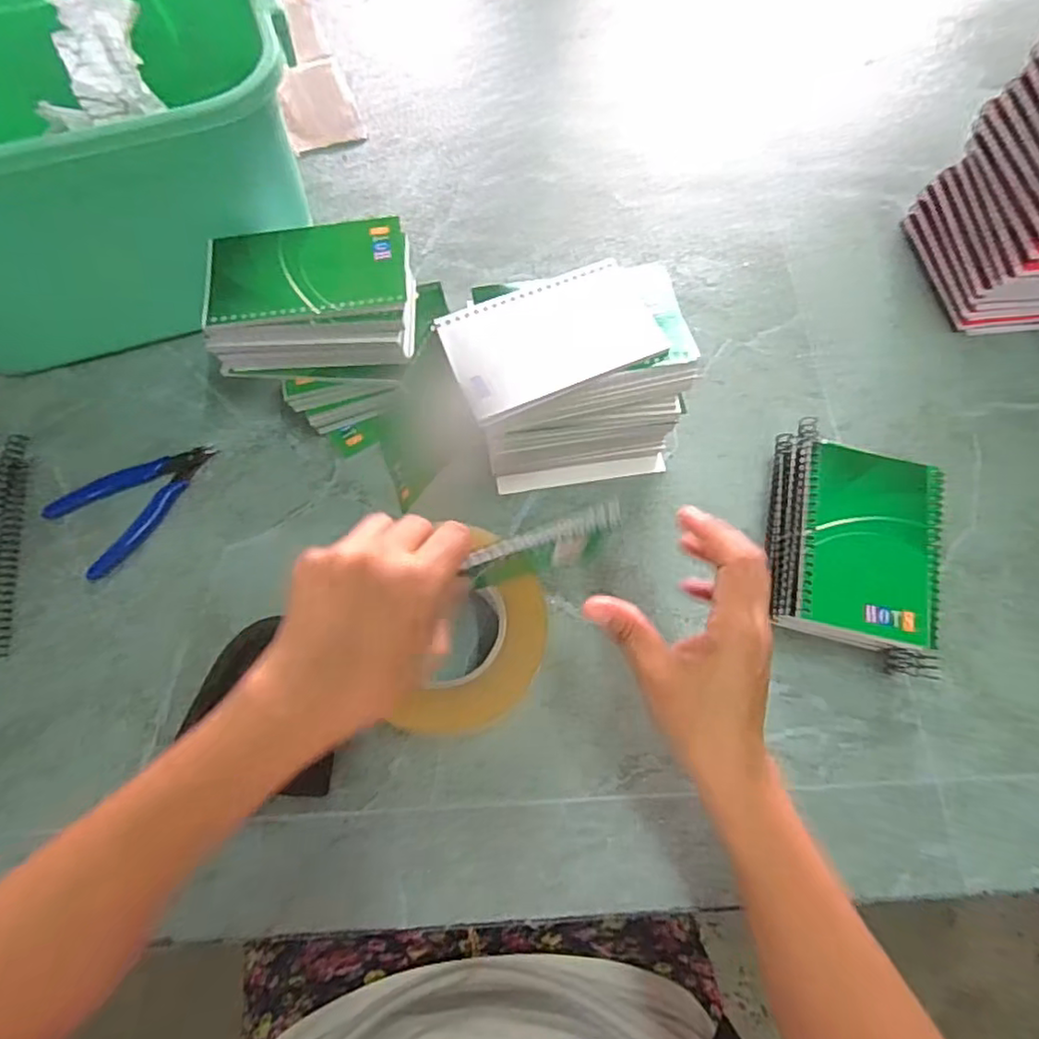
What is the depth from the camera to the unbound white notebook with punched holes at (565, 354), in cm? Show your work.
Opposite edges: (454, 378), (640, 297)
Physical span parallel to the image plane: about 12.6 cm
Apparent span = sqrt((640 - 454)^2 + (378 - 297)^2) = 203 px
Focal length: about 650 px
Depth = focal length * physical span / apparent span = 650 * 12.6 / 203 = 40.3 cm
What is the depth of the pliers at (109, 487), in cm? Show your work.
Opposite edges: (42, 516), (216, 452)
Physical span parallel to the image plane: about 13.9 cm
Apparent span = sqrt((216 - 42)^2 + (516 - 452)^2) = 185 px
Depth = focal length * physical span / apparent span = 650 * 13.9 / 185 = 48.8 cm
